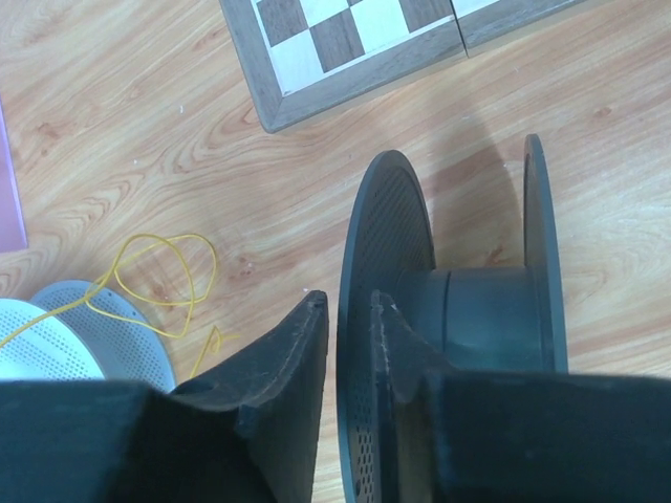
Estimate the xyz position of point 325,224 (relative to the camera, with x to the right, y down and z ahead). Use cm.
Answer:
(-0.7, -2.0, 33.9)

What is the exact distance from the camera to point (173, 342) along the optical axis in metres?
0.410

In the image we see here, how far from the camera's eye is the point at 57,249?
0.439 m

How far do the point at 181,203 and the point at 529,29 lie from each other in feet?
0.942

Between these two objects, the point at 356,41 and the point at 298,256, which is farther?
the point at 298,256

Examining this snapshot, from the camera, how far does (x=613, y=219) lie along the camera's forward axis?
0.271 meters

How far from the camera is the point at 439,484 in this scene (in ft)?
0.096

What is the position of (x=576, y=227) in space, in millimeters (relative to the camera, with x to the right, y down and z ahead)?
(155, -15, 279)

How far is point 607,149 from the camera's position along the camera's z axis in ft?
0.870

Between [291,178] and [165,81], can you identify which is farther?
[165,81]

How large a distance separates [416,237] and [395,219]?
34mm

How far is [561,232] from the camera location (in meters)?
0.283

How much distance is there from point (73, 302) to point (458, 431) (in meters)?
0.456

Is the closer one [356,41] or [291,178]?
[356,41]

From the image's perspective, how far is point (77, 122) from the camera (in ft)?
1.325

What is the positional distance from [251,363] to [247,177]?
283mm

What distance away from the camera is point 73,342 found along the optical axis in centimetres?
35.8
